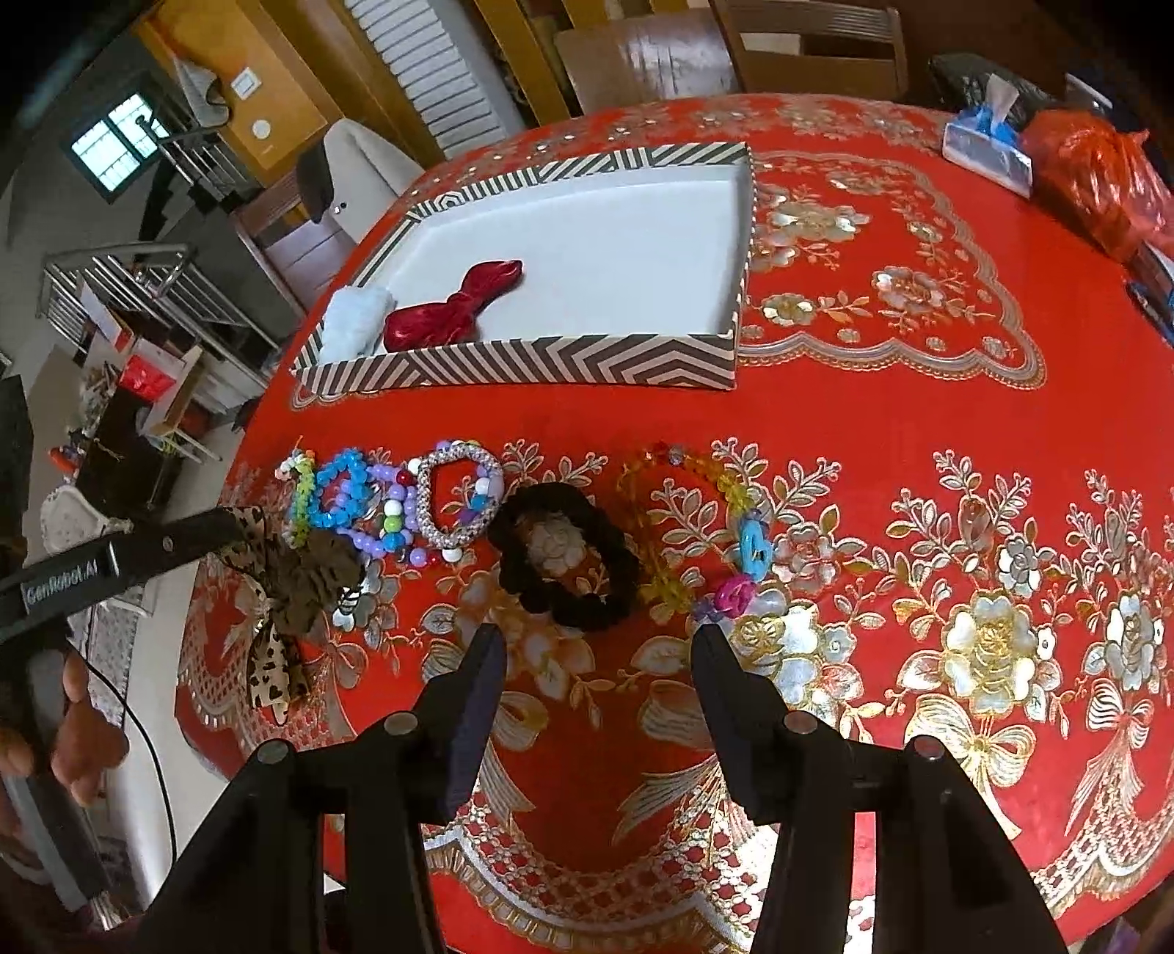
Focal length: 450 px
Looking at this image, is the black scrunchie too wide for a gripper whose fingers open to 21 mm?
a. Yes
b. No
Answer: a
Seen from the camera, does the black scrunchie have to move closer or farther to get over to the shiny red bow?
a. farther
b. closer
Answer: a
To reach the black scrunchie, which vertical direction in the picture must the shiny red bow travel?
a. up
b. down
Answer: b
